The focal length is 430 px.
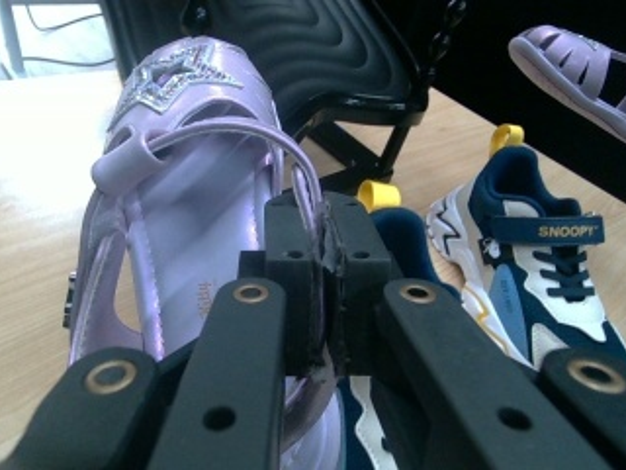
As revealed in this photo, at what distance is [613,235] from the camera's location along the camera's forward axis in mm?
512

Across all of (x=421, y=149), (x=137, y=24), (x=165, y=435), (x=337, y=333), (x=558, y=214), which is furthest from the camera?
(x=421, y=149)

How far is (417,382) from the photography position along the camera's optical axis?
64 mm

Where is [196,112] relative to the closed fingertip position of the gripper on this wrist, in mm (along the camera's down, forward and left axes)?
(-32, 17, 32)

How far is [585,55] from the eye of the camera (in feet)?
1.204

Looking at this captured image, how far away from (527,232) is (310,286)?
28.4cm

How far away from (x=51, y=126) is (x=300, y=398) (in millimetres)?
417

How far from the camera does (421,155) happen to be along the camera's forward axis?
537mm

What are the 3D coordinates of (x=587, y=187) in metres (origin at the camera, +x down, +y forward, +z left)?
(-0.064, 0.588, -0.364)

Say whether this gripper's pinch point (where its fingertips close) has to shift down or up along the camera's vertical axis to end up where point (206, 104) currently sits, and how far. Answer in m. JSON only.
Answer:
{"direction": "up", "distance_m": 0.035}

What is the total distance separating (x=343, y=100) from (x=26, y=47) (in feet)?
6.302

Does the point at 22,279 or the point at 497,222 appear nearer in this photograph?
the point at 22,279

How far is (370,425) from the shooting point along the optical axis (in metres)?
0.210

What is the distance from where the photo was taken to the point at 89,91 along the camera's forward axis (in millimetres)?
455

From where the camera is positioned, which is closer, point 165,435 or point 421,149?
point 165,435

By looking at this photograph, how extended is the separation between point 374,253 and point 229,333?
36 millimetres

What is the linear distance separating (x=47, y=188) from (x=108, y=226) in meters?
0.284

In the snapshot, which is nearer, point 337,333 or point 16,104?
point 337,333

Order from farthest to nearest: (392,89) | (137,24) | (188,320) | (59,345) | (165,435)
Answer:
(392,89) → (137,24) → (59,345) → (188,320) → (165,435)

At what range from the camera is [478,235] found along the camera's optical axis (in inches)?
14.26

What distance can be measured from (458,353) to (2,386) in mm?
264

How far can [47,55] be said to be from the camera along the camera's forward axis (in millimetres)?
1681

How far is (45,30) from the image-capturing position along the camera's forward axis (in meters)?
1.818

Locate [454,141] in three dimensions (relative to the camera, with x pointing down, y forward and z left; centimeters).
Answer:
(-12.6, 58.7, -19.0)

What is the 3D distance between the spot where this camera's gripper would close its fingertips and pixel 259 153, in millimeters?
40

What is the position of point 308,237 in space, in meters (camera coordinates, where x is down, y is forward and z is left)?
(0.001, 0.095, 0.001)

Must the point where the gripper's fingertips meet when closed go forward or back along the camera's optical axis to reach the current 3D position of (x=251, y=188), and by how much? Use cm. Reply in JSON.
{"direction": "forward", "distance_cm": 3.1}
